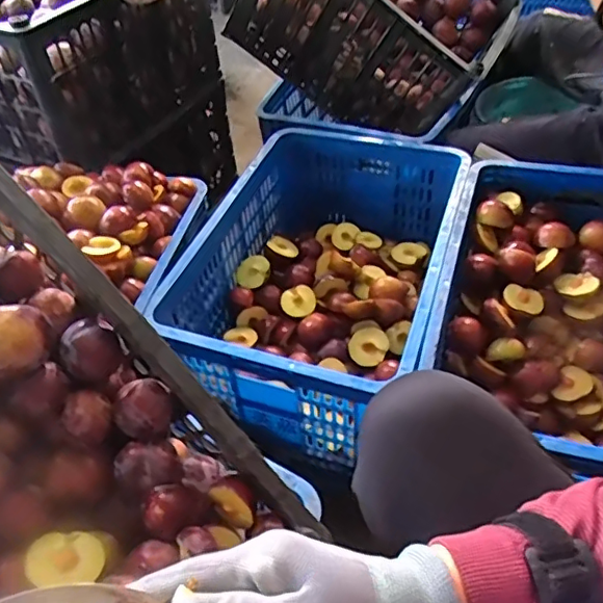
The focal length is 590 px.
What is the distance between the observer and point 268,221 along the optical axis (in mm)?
1144

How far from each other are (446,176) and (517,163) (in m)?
0.12

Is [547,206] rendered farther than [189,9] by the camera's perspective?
No

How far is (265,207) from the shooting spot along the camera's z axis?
111.2cm

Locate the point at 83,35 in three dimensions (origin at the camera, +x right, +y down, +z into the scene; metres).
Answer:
(-0.358, -0.436, 0.963)

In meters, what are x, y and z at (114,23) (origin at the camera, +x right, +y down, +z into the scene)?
(-0.320, -0.477, 1.007)

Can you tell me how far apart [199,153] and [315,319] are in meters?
0.61

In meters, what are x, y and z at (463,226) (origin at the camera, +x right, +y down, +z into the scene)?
(0.248, -0.116, 0.901)

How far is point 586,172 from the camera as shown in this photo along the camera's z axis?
951 mm

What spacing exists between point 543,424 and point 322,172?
61.5cm

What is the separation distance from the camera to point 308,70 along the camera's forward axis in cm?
121.3

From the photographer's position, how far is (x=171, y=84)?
3.949 ft

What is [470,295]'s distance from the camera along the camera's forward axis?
884 millimetres

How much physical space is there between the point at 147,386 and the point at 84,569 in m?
0.15

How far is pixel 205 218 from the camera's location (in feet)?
3.24

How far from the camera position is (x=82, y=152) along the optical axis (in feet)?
3.44

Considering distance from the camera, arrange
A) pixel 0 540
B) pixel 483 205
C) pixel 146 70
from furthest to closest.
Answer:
pixel 146 70 → pixel 483 205 → pixel 0 540

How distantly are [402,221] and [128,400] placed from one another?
0.79m

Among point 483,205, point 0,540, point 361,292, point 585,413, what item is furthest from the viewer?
point 361,292

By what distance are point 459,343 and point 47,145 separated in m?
0.77

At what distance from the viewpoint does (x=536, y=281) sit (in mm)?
885

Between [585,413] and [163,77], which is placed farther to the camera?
[163,77]

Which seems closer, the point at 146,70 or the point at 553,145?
the point at 553,145
